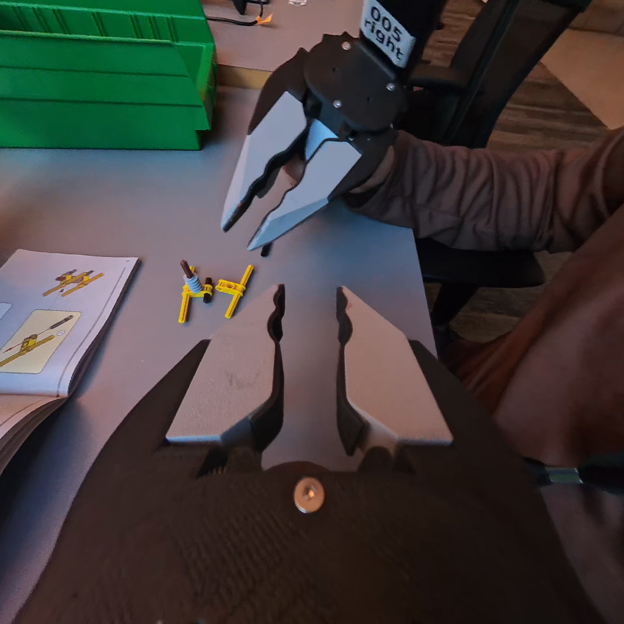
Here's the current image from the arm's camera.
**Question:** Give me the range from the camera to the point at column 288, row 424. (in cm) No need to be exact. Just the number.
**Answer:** 17

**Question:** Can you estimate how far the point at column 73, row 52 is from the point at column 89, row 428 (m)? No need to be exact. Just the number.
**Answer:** 0.33

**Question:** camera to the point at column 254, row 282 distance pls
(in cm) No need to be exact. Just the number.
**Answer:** 23

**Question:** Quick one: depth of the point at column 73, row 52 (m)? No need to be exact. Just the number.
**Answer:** 0.24

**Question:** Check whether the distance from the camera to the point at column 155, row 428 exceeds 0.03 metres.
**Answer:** Yes

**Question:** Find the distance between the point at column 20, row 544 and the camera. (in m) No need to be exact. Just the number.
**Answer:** 0.13

